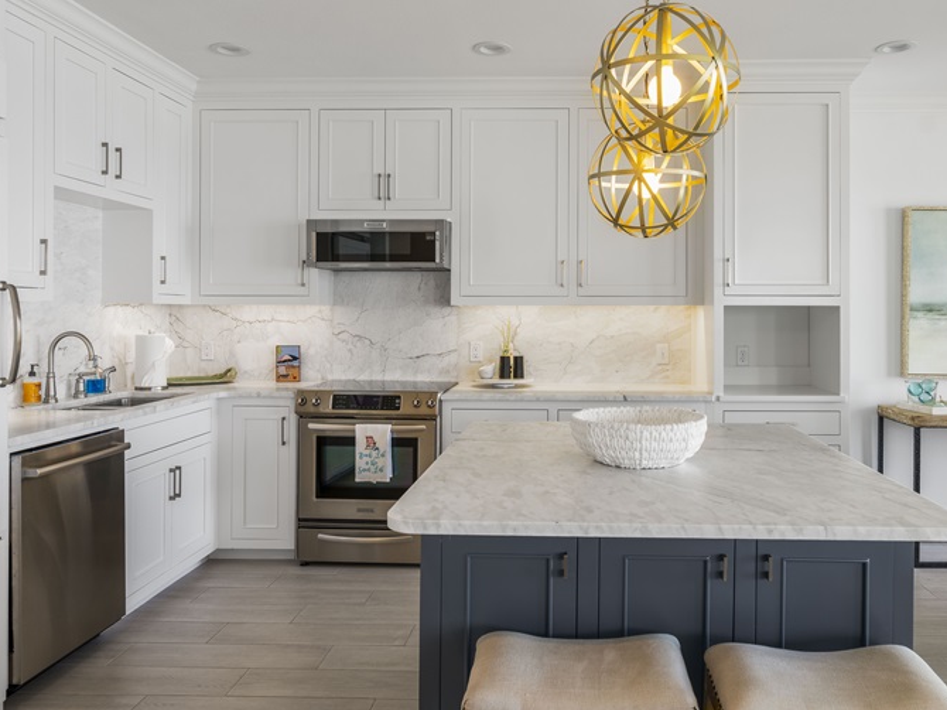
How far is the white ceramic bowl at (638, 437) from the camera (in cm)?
225.6
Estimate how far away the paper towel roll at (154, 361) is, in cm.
419.5
